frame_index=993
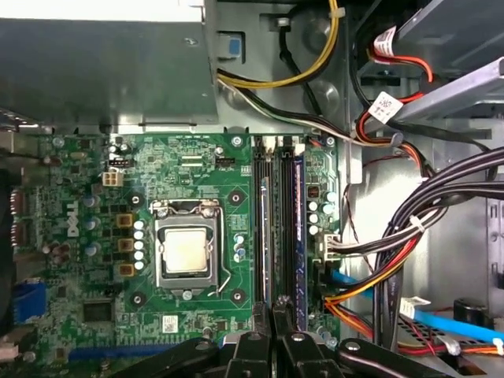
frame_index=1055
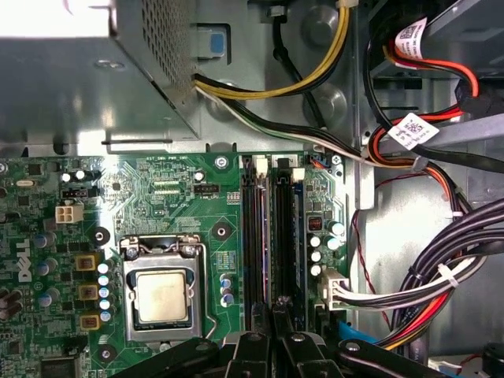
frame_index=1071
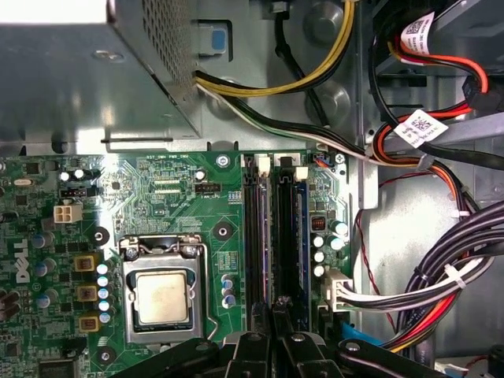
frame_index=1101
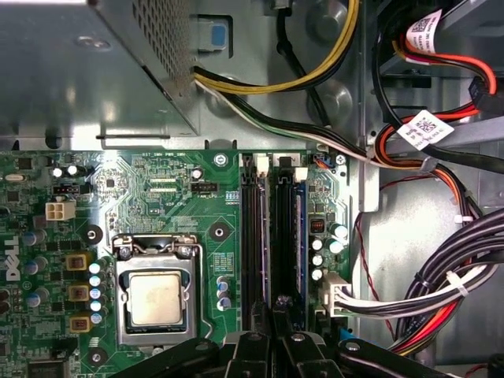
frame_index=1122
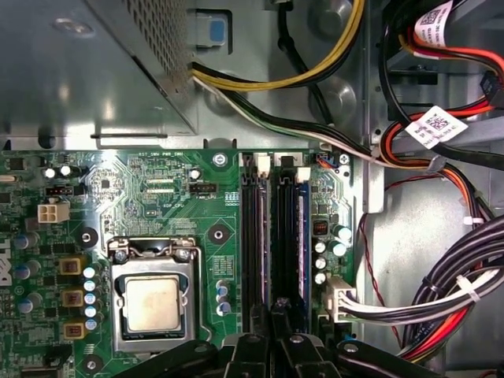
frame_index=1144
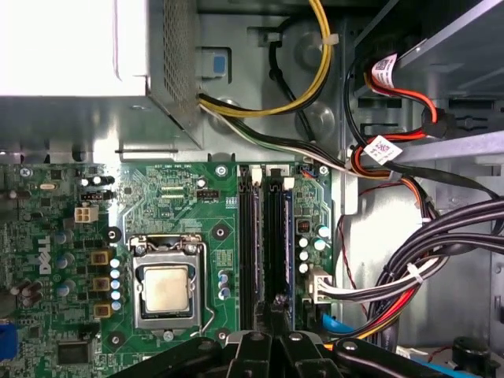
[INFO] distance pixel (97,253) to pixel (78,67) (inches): 6.4
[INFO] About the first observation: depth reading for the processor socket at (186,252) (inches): 9.1
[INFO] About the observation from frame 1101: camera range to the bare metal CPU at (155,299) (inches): 7.2
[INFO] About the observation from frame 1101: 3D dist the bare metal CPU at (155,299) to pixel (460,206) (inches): 6.9
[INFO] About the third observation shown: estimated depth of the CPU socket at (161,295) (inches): 7.4
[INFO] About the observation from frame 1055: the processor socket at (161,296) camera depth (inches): 7.5
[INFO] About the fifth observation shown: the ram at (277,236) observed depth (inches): 7.0
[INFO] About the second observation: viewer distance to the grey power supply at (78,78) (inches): 2.9
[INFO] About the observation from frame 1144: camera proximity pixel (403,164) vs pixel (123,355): pixel (403,164)
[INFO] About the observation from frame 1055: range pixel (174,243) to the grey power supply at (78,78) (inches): 5.2
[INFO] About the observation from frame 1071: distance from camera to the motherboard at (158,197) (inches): 7.5
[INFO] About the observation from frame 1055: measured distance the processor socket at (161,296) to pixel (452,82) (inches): 9.3
